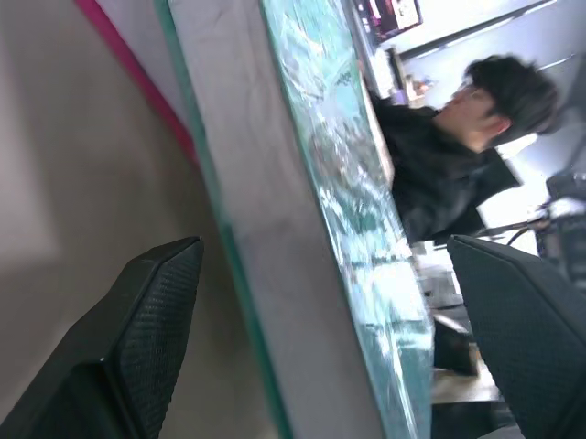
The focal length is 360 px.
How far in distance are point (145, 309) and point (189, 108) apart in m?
0.050

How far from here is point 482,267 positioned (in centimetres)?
8.5

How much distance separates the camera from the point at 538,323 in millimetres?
65

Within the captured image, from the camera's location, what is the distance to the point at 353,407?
83 millimetres

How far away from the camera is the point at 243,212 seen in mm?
87

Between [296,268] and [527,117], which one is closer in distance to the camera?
[296,268]

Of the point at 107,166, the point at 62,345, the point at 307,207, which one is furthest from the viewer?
the point at 107,166

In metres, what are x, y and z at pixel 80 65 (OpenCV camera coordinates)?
(-0.069, -0.050, 0.115)

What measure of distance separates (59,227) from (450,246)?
0.105 m

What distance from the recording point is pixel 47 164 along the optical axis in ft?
0.314

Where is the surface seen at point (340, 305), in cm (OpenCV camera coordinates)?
(1.1, 2.0, 8.5)

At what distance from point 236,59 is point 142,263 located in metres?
0.051

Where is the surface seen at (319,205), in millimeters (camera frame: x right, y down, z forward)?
(6, -4, 82)

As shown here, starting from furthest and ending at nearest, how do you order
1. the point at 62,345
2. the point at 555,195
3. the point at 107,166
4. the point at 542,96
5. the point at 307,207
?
the point at 542,96
the point at 555,195
the point at 107,166
the point at 307,207
the point at 62,345

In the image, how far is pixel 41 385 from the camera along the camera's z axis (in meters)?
0.053

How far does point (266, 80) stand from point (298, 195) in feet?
0.089

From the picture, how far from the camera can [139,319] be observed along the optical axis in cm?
6.3

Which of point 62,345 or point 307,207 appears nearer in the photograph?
point 62,345

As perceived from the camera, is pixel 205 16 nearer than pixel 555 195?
Yes

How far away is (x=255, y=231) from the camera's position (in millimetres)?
86

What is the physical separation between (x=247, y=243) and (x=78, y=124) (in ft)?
0.221

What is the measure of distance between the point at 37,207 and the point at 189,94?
0.048 meters

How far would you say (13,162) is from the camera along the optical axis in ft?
0.291
